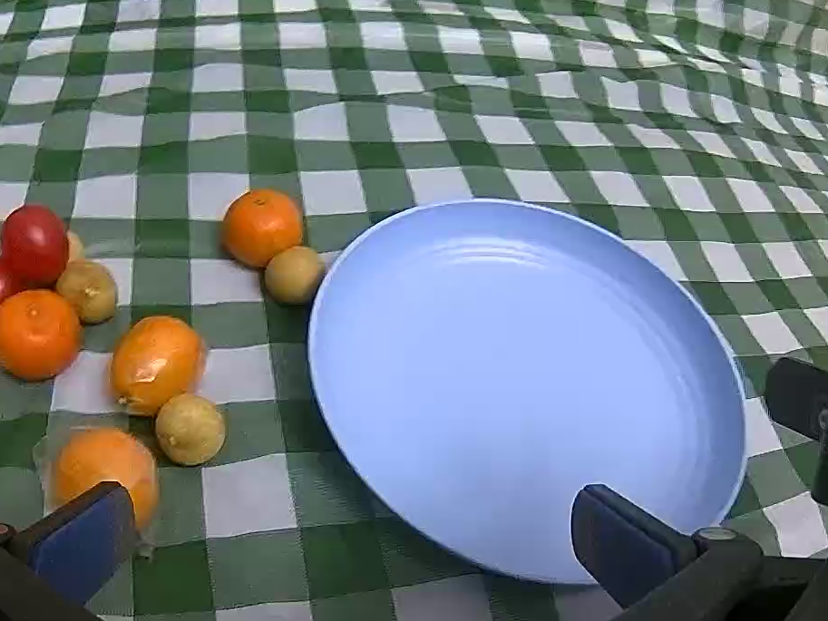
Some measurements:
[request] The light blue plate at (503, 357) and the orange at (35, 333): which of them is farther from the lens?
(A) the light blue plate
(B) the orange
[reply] (A)
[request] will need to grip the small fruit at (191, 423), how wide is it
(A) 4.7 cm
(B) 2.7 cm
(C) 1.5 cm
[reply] (B)
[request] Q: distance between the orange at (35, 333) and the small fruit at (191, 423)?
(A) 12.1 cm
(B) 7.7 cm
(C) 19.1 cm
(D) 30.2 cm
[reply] (B)
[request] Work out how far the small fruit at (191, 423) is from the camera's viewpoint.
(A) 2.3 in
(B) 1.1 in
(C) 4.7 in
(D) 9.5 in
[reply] (D)
